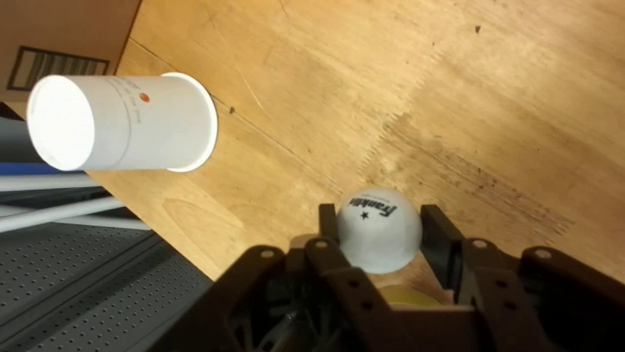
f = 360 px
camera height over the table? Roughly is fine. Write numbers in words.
Twenty-seven centimetres.
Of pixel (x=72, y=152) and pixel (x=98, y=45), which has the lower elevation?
Pixel (x=98, y=45).
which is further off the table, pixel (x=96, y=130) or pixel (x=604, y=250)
Pixel (x=96, y=130).
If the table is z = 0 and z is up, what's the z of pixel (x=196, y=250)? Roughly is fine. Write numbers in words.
Zero centimetres.
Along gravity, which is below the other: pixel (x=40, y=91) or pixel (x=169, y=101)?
Pixel (x=169, y=101).
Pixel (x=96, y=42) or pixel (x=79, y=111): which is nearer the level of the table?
Pixel (x=96, y=42).
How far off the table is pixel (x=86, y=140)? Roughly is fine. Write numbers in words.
Ten centimetres.
